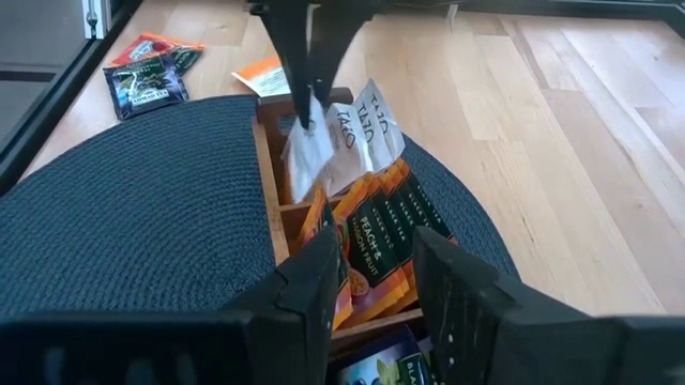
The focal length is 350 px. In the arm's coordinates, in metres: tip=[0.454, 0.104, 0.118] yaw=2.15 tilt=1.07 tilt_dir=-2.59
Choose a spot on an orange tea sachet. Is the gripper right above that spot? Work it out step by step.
Orange tea sachet: pixel (379, 285)
Where the gripper would land: (358, 335)
Error right in the picture ~ 0.011 m
Error up in the picture ~ 0.022 m
Picture right, in the arm's axes = (cos(yaw), sin(yaw)) = (cos(2.15), sin(2.15)) = (-0.547, 0.837)
Picture up, in the arm's axes = (-sin(yaw), cos(yaw)) = (-0.837, -0.547)
Move = error right * picture right + error up * picture up = 0.011 * (-0.547, 0.837) + 0.022 * (-0.837, -0.547) = (-0.024, -0.003) m
Goal = tip + move = (0.454, 0.104) + (-0.024, -0.003) = (0.430, 0.101) m
Distance to move = sqrt((-0.024)**2 + (-0.003)**2) = 0.024 m
Lined up (within 0.02 m)? 0.024 >= 0.02, so no
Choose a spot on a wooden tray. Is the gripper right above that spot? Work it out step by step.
Wooden tray: pixel (274, 106)
Where the gripper would land: (358, 335)
Error right in the picture ~ -0.058 m
Error up in the picture ~ 0.148 m
Picture right, in the arm's axes = (cos(yaw), sin(yaw)) = (cos(2.15), sin(2.15)) = (-0.547, 0.837)
Picture up, in the arm's axes = (-sin(yaw), cos(yaw)) = (-0.837, -0.547)
Move = error right * picture right + error up * picture up = -0.058 * (-0.547, 0.837) + 0.148 * (-0.837, -0.547) = (-0.092, -0.130) m
Goal = tip + move = (0.454, 0.104) + (-0.092, -0.130) = (0.362, -0.026) m
Distance to move = sqrt((-0.092)**2 + (-0.130)**2) = 0.159 m
Lined up (within 0.02 m)? 0.159 >= 0.02, so no
